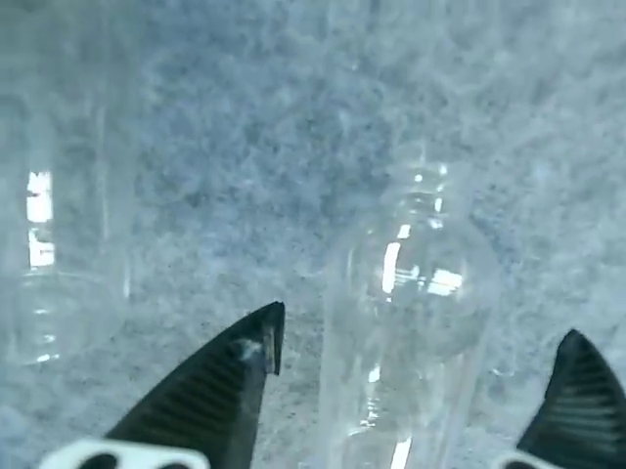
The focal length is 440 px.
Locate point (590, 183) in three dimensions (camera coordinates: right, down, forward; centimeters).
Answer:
(7.2, -1.4, 12.0)

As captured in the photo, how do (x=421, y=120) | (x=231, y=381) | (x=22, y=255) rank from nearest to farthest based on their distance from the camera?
(x=231, y=381) < (x=421, y=120) < (x=22, y=255)

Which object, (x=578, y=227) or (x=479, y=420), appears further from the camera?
(x=479, y=420)

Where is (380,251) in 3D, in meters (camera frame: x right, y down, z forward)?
(0.016, 0.005, 0.130)

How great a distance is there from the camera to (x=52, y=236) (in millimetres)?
133

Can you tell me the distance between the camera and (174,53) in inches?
4.36

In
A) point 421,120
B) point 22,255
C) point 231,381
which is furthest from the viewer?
point 22,255

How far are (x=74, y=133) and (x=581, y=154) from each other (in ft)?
0.45

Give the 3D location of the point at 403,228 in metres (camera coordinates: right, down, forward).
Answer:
(0.023, -0.002, 0.127)

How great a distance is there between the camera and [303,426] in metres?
0.16

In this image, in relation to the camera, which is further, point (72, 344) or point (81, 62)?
point (72, 344)

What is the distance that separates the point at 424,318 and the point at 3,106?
0.431ft

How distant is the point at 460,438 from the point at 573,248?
0.08 meters

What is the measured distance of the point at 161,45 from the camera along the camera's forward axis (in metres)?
0.11

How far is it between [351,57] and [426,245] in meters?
0.06

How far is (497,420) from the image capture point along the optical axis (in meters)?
0.15

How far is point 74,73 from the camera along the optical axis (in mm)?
114

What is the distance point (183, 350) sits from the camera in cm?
14.9

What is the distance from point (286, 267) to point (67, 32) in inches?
3.29

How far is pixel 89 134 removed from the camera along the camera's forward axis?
12.0 cm

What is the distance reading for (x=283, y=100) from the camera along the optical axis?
0.11 metres

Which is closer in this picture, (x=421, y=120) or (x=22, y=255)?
(x=421, y=120)

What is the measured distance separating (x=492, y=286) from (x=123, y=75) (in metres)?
0.12
